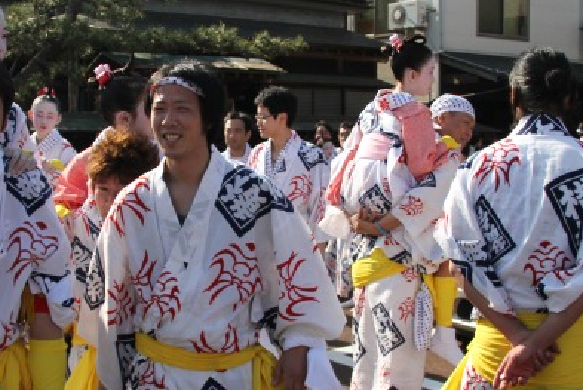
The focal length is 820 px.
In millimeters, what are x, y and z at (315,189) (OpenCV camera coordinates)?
(180, -44, 6388)

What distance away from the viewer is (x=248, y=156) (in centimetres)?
712

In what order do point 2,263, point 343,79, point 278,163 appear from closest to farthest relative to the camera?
1. point 2,263
2. point 278,163
3. point 343,79

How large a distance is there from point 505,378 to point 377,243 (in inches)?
58.9

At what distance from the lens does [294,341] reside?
2677mm

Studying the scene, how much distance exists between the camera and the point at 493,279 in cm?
279

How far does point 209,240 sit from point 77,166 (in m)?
1.90

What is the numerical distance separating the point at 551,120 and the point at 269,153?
12.3 feet

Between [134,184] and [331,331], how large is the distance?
83cm

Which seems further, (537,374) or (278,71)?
(278,71)

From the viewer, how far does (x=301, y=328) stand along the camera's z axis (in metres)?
2.68

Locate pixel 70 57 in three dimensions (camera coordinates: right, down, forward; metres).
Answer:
(-2.93, -1.83, 10.78)

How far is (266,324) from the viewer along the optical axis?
2775mm

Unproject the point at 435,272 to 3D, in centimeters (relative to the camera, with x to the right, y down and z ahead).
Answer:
(73, 40, 425)

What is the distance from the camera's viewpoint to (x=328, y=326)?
105 inches

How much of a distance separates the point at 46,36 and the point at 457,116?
285 inches

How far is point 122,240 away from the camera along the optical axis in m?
2.67

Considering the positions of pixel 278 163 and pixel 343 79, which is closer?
pixel 278 163

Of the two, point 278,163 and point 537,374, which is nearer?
point 537,374

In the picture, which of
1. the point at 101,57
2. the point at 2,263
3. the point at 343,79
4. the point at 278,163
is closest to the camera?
the point at 2,263

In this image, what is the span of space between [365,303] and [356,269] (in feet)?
0.59

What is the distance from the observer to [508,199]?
9.18 ft

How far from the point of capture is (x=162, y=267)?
2.63m
